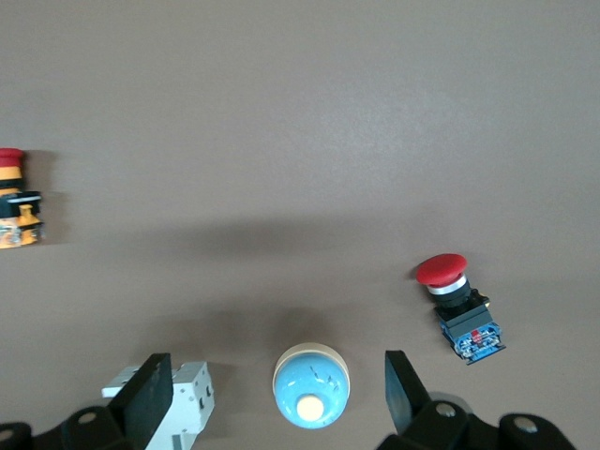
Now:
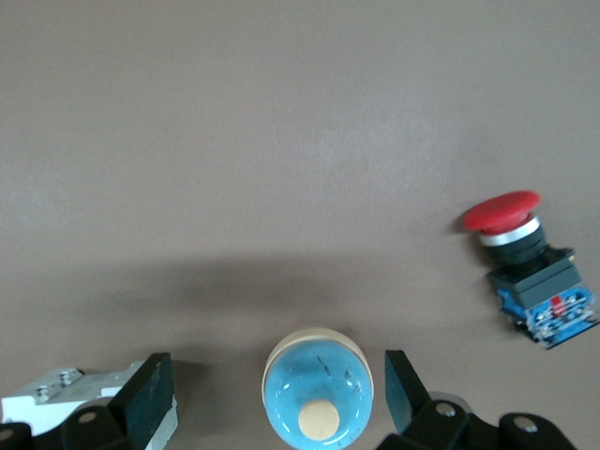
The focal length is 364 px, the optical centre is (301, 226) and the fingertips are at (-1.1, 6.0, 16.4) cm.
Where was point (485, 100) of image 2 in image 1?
[434, 185]
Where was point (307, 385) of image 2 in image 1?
[303, 385]
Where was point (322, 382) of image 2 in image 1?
[313, 383]
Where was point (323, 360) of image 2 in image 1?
[314, 368]
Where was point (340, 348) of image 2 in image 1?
[326, 359]
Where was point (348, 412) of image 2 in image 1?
[330, 403]
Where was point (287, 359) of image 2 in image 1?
[290, 366]
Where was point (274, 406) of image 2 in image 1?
[280, 396]
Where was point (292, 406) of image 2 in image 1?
[292, 398]
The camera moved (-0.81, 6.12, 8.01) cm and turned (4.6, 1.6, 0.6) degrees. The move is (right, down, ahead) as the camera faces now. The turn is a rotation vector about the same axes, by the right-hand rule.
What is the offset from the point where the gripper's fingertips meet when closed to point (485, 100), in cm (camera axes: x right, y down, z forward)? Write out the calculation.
In image 1: (434, 185)
Lens distortion: small
Without the rotation = (434, 185) rotated by (-4.6, -1.6, -0.6) degrees = (422, 213)
Parallax in y = 213 - 100 = 113 px
Pixels from centre = 213 - 226 = -13 px
Depth = (focal length * move down - pixels from centre * move ahead) / parallax = (364 * 6.12 - (-13) * 8.01) / 113 = (2227.68 - (-104.13)) / 113 = 2331.81 / 113 = 20.6 cm
Right of the camera = (x - centre x) * depth / focal length = (485 - 301) * 20.6 / 364 = 10.4 cm
Down from the camera = (y - centre y) * depth / focal length = (100 - 226) * 20.6 / 364 = -7.1 cm
Offset = (right, down, depth) - fingertips = (10.4, -7.1, 20.6) - (-1.1, 6.0, 16.4) = (11.5, -13.1, 4.2) cm
If I closed now, would that point be between the fingertips? no
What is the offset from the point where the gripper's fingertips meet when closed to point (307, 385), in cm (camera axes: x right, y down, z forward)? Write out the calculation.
In image 1: (303, 385)
Lens distortion: small
Without the rotation = (303, 385) rotated by (-4.6, -1.6, -0.6) degrees = (295, 421)
Parallax in y = 421 - 385 = 36 px
Pixels from centre = 421 - 226 = 195 px
Depth = (focal length * move down - pixels from centre * move ahead) / parallax = (364 * 6.12 - 195 * 8.01) / 36 = (2227.68 - 1561.95) / 36 = 665.73 / 36 = 18.5 cm
Right of the camera = (x - centre x) * depth / focal length = (307 - 301) * 18.5 / 364 = 0.3 cm
Down from the camera = (y - centre y) * depth / focal length = (385 - 226) * 18.5 / 364 = 8.1 cm
Offset = (right, down, depth) - fingertips = (0.3, 8.1, 18.5) - (-1.1, 6.0, 16.4) = (1.4, 2.1, 2.1) cm
If I closed now, would that point be between the fingertips? no
